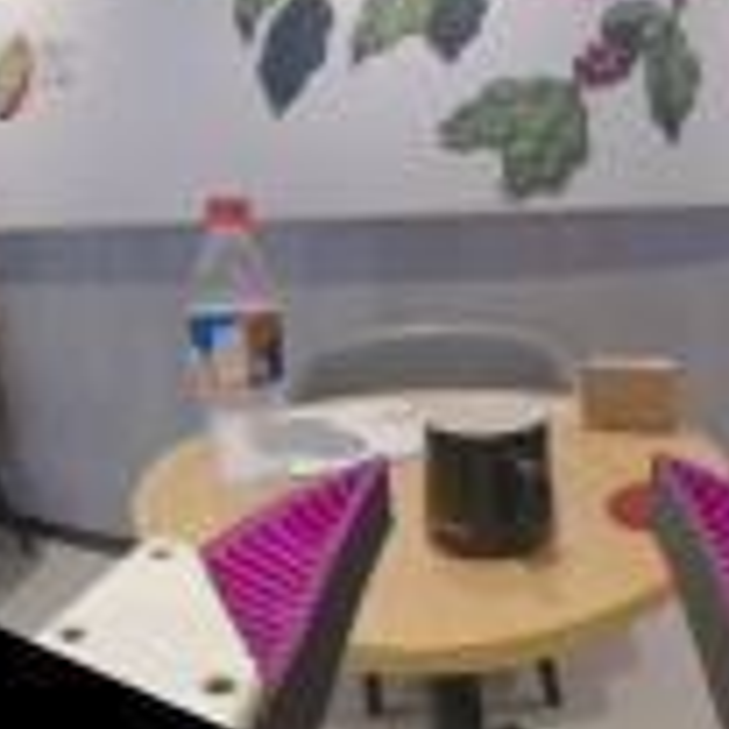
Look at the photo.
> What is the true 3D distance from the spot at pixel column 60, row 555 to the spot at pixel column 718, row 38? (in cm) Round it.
Approximately 261 cm.
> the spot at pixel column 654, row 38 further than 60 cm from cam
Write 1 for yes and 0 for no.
1
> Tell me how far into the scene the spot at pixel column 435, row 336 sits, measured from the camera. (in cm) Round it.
About 147 cm.
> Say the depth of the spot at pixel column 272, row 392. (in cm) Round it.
About 41 cm.
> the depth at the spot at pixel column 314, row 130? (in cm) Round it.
Approximately 149 cm.
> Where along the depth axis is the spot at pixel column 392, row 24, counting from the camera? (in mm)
1407 mm or so.
